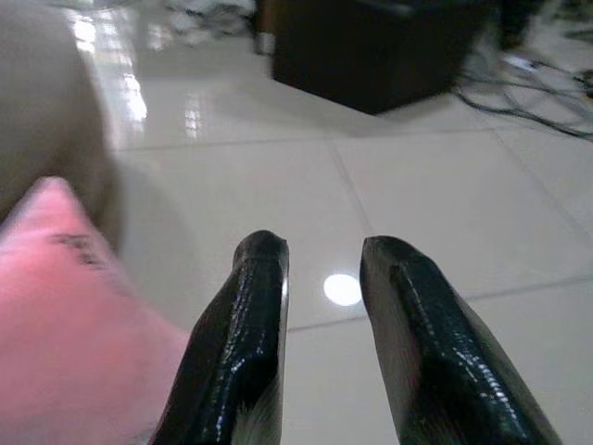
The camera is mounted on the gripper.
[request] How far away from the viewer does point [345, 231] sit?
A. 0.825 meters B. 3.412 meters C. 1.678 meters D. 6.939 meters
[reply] A
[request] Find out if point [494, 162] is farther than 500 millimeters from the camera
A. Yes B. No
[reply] A
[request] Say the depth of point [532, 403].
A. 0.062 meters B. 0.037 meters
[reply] A
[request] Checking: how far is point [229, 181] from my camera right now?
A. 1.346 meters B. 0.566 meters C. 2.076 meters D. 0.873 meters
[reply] D
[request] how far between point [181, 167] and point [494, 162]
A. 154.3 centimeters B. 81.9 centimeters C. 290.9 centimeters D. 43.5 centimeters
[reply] B
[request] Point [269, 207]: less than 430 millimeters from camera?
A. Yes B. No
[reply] B
